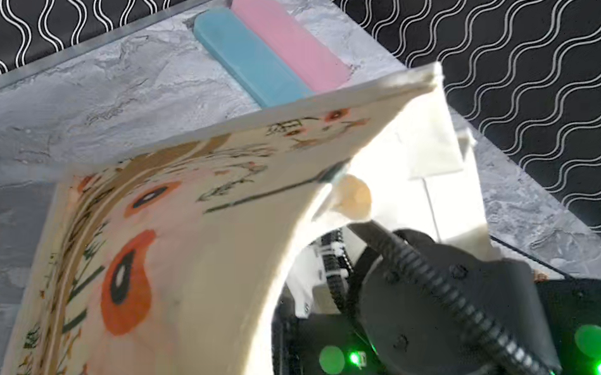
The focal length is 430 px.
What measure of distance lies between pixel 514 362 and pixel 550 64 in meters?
0.595

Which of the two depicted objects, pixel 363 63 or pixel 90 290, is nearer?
pixel 90 290

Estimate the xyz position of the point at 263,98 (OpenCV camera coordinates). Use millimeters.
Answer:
(-57, -117, 595)

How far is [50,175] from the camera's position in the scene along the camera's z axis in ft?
1.444

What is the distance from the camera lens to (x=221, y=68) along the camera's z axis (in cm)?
60.9

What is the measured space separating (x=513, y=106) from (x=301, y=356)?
59.7cm

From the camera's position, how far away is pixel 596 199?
0.704m

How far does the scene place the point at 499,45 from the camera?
0.695 metres

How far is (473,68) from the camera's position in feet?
2.408

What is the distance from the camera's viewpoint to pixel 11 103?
0.463m

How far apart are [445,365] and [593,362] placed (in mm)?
64

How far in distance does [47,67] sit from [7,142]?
126 millimetres

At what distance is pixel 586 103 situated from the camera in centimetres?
65.7

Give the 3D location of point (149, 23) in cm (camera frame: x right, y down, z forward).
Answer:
(-23.5, -23.8, 62.8)

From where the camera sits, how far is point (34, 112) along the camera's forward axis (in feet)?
1.537

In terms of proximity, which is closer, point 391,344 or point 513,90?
point 391,344

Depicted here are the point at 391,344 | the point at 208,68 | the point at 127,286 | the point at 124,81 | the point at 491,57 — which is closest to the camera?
the point at 127,286

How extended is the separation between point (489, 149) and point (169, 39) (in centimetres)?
50.7

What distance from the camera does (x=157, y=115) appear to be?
53.1cm

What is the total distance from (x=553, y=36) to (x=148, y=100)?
552mm

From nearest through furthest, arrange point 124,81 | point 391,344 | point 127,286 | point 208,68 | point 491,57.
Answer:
point 127,286, point 391,344, point 124,81, point 208,68, point 491,57

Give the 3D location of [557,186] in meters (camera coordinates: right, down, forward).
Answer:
(0.382, 0.000, 0.734)
